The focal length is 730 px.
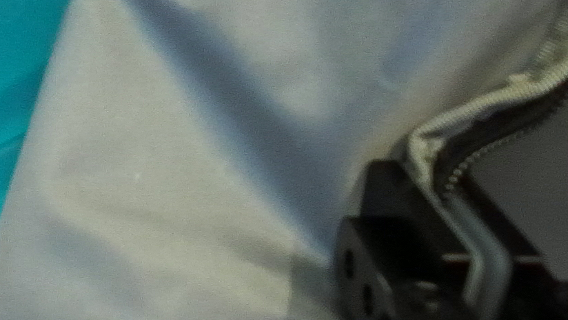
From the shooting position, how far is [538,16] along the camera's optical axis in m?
0.173

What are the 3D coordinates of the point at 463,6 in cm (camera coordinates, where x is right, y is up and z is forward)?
(3.6, 3.2, 16.6)

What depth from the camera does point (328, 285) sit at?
0.166 metres

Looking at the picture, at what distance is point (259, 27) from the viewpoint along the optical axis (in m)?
0.156

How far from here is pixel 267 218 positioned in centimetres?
16.1

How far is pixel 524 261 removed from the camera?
0.424 ft

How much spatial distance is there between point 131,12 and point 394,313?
8.0 centimetres

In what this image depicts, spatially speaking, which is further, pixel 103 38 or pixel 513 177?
pixel 513 177

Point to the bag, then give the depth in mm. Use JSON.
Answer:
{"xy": [170, 259], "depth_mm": 150}

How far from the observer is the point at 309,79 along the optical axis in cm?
16.0

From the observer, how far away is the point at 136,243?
0.148 m

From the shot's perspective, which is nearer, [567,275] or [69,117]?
[69,117]

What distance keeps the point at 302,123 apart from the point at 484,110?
36mm

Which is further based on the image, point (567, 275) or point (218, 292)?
point (567, 275)

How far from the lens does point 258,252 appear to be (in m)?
0.159

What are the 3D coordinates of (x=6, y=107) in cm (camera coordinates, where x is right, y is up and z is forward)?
(-7.4, 1.4, 18.7)

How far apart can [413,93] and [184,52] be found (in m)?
0.050
